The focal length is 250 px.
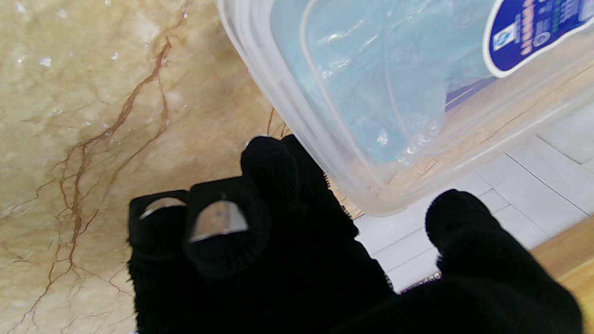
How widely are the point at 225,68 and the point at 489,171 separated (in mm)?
351

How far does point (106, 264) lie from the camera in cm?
23.5

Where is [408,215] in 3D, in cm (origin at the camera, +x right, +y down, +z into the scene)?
(14.7, 6.5, 33.3)

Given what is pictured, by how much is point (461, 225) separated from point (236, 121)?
0.144m

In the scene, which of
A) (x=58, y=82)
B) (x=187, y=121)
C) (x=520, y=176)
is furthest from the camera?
(x=520, y=176)

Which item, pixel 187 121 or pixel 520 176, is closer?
pixel 187 121

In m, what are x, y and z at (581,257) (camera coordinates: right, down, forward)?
(0.290, 0.092, 0.251)

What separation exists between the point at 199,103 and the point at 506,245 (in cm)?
16.5

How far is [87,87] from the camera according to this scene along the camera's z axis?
0.134m

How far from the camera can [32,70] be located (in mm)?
120

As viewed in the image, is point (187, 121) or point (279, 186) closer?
point (279, 186)

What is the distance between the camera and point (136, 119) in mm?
154

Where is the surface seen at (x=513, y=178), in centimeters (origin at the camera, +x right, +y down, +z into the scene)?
(27.3, 1.6, 31.6)

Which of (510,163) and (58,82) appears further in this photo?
(510,163)

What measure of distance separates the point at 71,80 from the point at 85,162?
5.6 centimetres

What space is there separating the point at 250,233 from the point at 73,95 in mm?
135

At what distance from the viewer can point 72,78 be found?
129 mm

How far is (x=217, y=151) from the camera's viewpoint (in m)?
0.191

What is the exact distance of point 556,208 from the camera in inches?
11.16

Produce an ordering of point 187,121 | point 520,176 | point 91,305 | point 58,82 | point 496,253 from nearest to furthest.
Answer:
point 496,253
point 58,82
point 187,121
point 91,305
point 520,176

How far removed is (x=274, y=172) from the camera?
0.305ft

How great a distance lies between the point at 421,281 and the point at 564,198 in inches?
7.50

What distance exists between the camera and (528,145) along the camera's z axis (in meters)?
0.332
